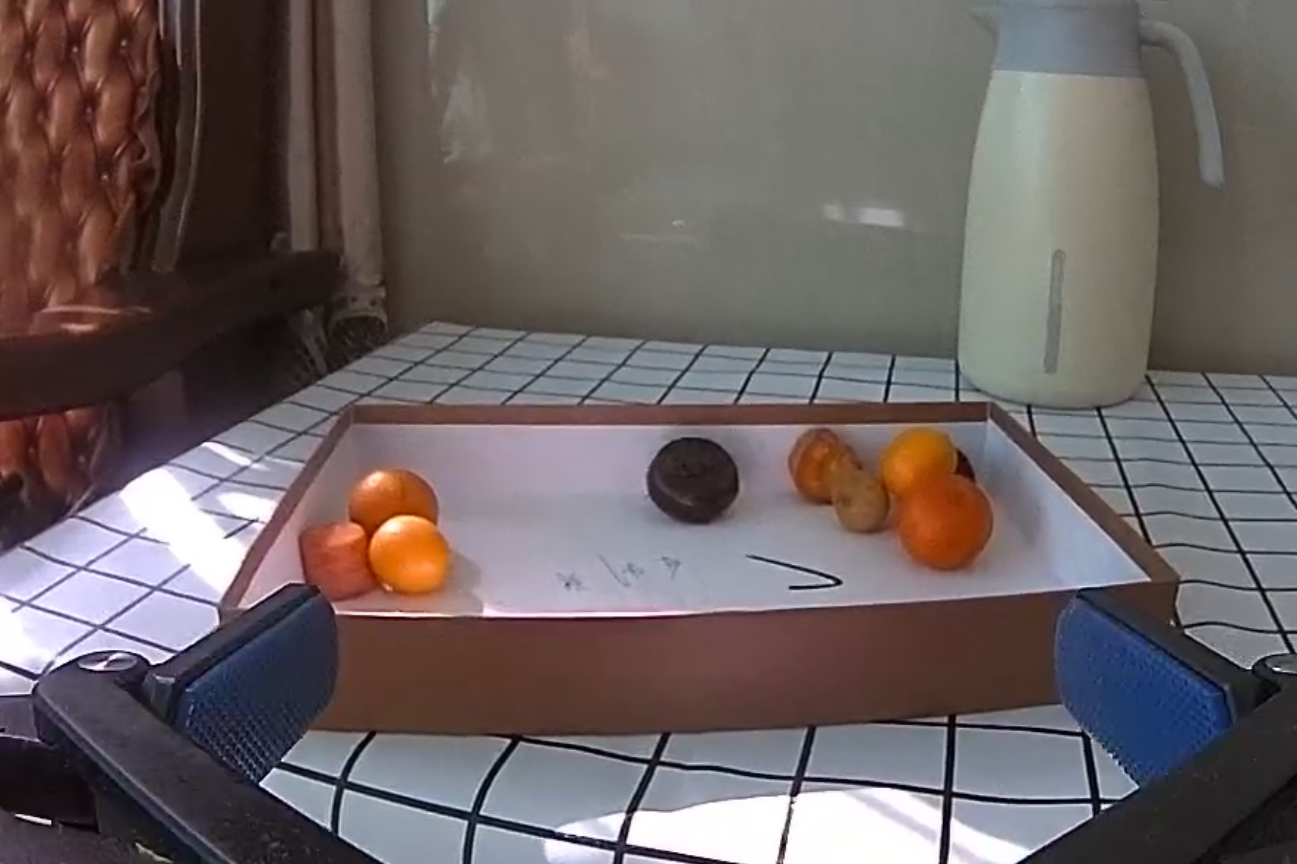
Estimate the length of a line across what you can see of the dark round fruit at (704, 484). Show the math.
Physical size ~ 4.3 cm
Edge pixels: (652, 459), (734, 499)
Size in the image = sqrt((734 - 652)**2 + (499 - 459)**2) = 91 px
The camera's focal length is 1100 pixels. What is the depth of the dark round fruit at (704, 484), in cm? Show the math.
Distance = focal length * physical size / size in the image = 1100 * 4.3 / 91 = 52.0 cm
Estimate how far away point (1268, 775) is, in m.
0.073
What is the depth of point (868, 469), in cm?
54.8
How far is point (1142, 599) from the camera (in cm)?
35.2
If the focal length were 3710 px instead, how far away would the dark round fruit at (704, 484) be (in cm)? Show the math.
Distance = focal length * physical size / size in the image = 3710 * 4.3 / 91 = 175.3 cm
